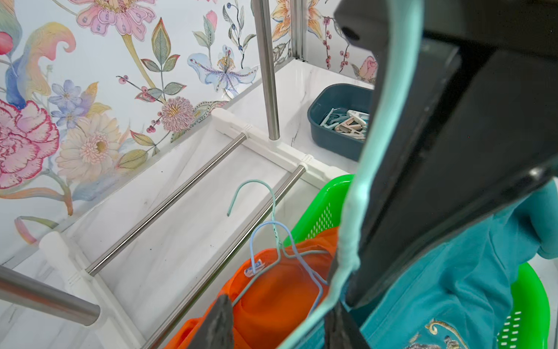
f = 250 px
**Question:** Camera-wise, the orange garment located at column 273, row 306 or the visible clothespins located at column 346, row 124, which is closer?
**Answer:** The orange garment

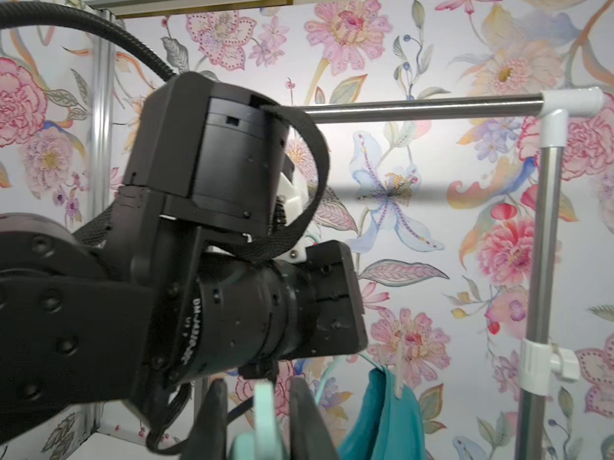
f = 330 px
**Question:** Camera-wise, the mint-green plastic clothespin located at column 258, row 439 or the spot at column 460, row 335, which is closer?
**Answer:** The mint-green plastic clothespin located at column 258, row 439

